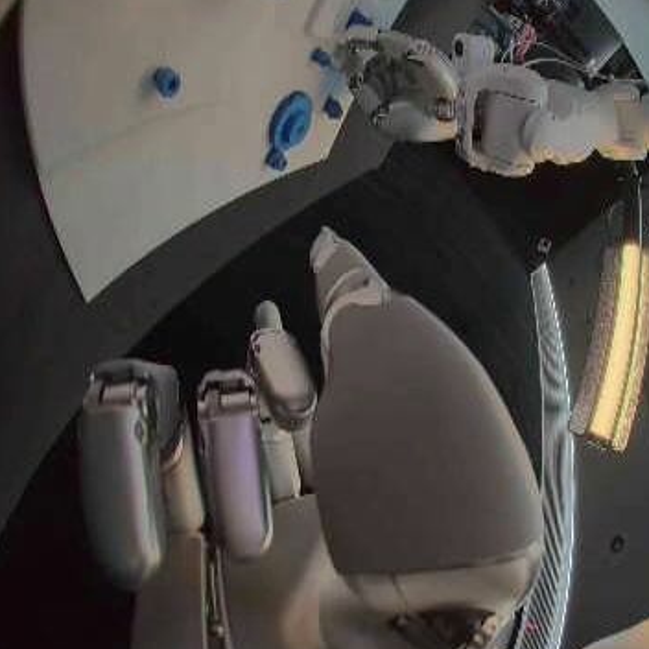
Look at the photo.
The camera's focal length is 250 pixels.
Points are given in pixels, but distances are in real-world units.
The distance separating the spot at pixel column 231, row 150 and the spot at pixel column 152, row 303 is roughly 17 cm.
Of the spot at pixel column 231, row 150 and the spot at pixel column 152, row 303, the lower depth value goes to the spot at pixel column 231, row 150.
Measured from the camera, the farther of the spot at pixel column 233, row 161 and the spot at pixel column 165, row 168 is the spot at pixel column 233, row 161.
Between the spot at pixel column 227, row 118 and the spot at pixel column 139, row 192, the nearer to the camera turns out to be the spot at pixel column 139, row 192.
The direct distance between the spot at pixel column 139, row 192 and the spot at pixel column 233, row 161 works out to 11 cm.
